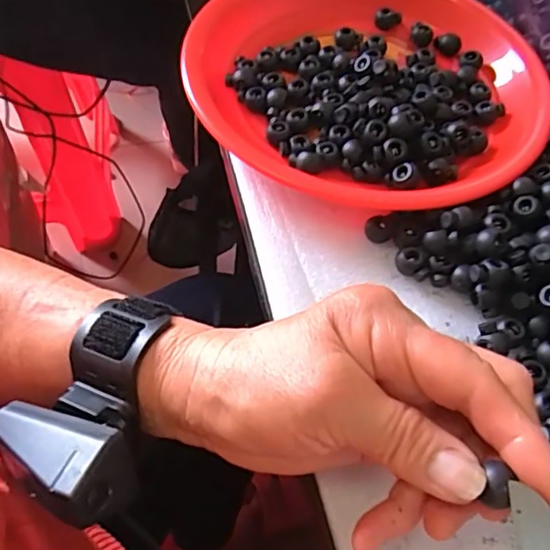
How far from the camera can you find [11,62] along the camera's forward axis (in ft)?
2.704

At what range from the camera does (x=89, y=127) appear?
1.349 metres

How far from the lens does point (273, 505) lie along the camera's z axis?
0.927m

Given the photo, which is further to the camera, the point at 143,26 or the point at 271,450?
the point at 143,26

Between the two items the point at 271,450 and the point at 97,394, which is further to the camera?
the point at 97,394

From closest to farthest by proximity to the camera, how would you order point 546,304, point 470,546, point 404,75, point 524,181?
1. point 470,546
2. point 546,304
3. point 524,181
4. point 404,75

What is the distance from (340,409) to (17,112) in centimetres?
86.7

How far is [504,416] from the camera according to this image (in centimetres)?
19.4

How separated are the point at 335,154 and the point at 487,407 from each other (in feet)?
0.618

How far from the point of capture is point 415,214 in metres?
0.314

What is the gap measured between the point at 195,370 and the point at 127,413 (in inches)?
1.51

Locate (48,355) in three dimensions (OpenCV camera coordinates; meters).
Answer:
(-0.102, 0.036, 0.261)

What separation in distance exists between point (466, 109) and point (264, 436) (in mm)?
261

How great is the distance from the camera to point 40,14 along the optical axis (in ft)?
2.589

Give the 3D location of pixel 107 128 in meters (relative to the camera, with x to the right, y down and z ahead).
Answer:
(-0.399, -0.349, 1.373)

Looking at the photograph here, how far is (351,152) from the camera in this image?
1.107 ft

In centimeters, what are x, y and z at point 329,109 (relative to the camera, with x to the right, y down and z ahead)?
(3.4, -10.3, 35.6)

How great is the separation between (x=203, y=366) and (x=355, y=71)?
23.3cm

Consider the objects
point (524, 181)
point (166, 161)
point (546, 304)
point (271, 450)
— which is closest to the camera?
point (271, 450)

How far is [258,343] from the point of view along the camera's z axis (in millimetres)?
222

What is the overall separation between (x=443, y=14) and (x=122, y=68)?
0.571 meters

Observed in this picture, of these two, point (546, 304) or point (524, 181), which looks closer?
point (546, 304)

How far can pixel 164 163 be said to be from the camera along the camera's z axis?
134.6 cm
